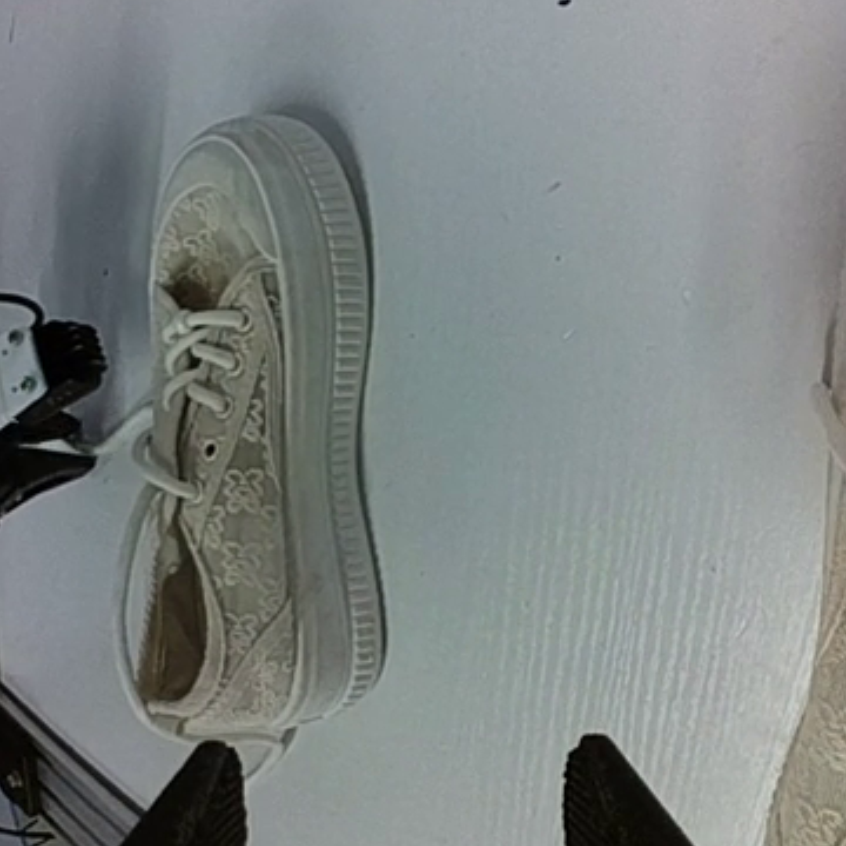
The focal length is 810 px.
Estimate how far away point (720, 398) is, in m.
0.233
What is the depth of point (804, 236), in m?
0.215
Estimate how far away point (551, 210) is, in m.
0.268
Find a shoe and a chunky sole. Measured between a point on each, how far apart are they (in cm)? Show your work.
Shoe: at (247, 572), depth ≈ 27.3 cm
Chunky sole: at (294, 168), depth ≈ 29.7 cm
Gap across the image ≈ 14.7 cm
Depth gap = 29.7 - 27.3 = 2.4 cm
Straight-line distance = √(gap across the image² + depth gap²) = √(14.7² + 2.4²) = 14.9 cm
